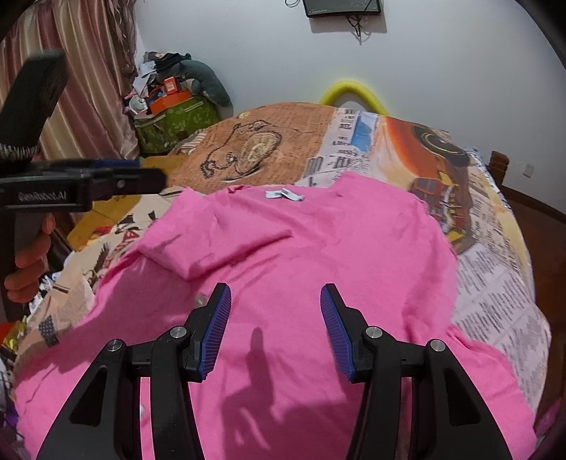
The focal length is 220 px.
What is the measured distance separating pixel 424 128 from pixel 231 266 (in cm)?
56.4

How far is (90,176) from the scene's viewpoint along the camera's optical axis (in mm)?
91

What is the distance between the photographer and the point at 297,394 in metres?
0.118

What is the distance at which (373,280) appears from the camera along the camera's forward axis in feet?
0.546

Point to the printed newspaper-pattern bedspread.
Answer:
(490, 285)

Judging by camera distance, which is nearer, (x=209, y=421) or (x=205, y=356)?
(x=205, y=356)

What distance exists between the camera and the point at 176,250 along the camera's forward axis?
0.239m

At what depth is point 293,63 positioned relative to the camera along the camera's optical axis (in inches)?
41.45

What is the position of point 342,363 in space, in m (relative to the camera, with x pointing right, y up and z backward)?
(0.023, -0.049, -0.070)

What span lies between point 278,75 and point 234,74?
32.8 cm

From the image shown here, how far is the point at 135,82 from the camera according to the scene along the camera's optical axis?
118.8cm

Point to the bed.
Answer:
(498, 303)

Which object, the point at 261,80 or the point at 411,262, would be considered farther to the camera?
the point at 261,80

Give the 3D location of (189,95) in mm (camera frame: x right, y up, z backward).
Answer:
(-628, 929, -1221)

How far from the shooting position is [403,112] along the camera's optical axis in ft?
3.272

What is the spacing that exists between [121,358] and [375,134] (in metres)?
0.561

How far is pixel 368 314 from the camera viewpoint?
0.147m

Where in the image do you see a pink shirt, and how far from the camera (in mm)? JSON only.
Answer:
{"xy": [317, 256], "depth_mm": 196}

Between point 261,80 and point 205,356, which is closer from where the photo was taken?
point 205,356

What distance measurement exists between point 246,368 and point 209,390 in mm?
35
